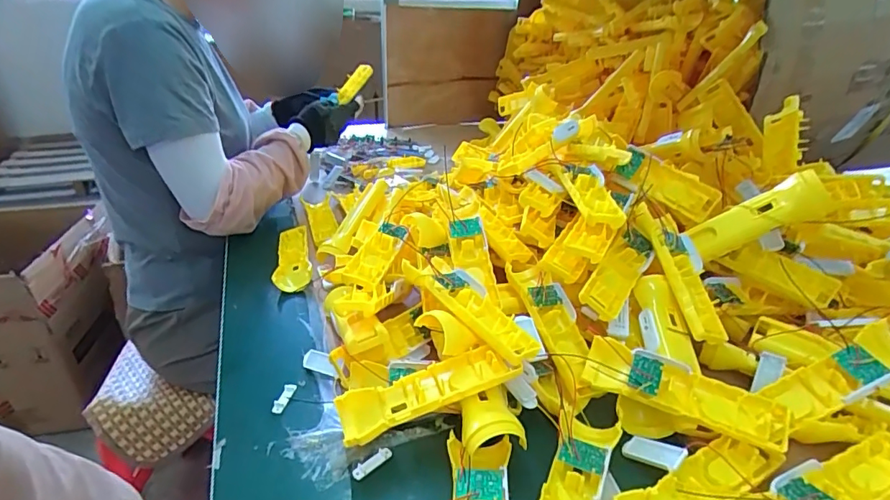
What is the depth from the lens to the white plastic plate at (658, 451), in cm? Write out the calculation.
Edge pixels: (623, 444), (682, 461)
True size parallel to the image plane ≈ 5.2 cm
Apparent size = sqrt((682 - 623)^2 + (461 - 444)^2) = 61 px
Focal length ≈ 500 px
Depth = focal length * true size / apparent size = 500 * 5.2 / 61 = 42.6 cm
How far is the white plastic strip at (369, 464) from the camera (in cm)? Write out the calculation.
Edge pixels: (352, 477), (390, 449)
True size parallel to the image plane ≈ 4.1 cm
Apparent size = sqrt((390 - 352)^2 + (477 - 449)^2) = 47 px
Depth = focal length * true size / apparent size = 500 * 4.1 / 47 = 43.6 cm
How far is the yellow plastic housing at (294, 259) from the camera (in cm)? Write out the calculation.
Edge pixels: (301, 225), (288, 293)
True size parallel to the image plane ≈ 9.9 cm
Apparent size = sqrt((301 - 288)^2 + (293 - 225)^2) = 69 px
Depth = focal length * true size / apparent size = 500 * 9.9 / 69 = 71.7 cm
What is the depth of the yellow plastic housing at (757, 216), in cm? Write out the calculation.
Edge pixels: (686, 246), (827, 190)
True size parallel to the image plane ≈ 15.7 cm
Apparent size = sqrt((827 - 686)^2 + (246 - 190)^2) = 152 px
Depth = focal length * true size / apparent size = 500 * 15.7 / 152 = 51.6 cm
